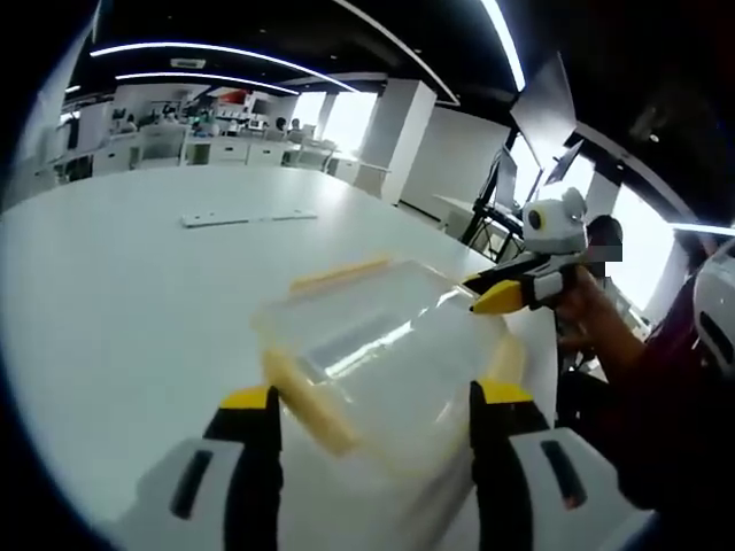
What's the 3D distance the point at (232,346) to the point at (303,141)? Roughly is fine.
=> 266 centimeters
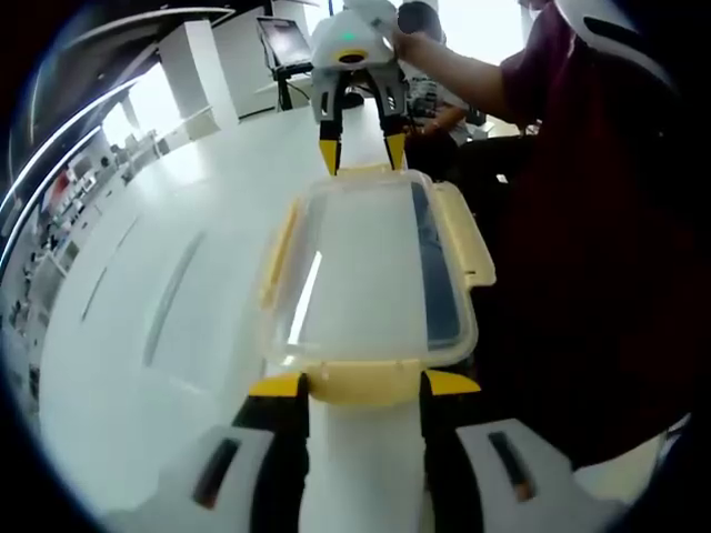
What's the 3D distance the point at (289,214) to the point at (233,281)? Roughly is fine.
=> 8 centimeters
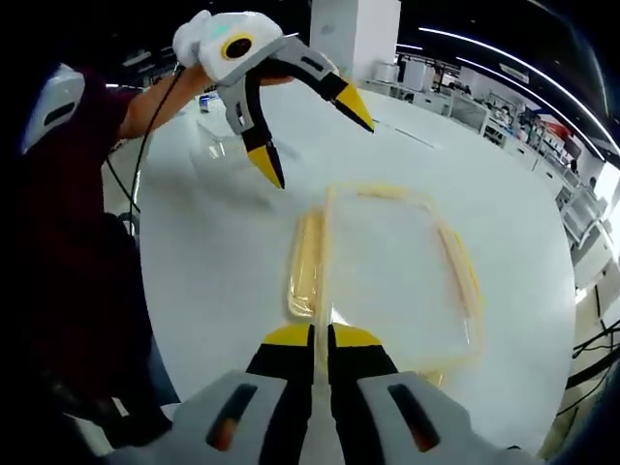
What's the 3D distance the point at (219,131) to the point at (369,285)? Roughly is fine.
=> 50 centimeters
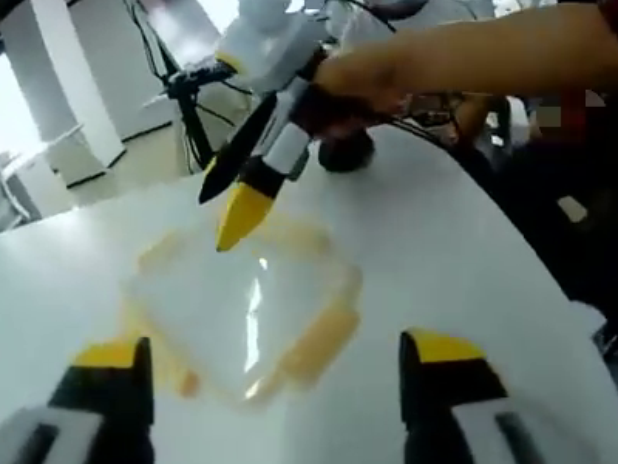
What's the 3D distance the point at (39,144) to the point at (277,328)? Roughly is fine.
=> 459 centimeters
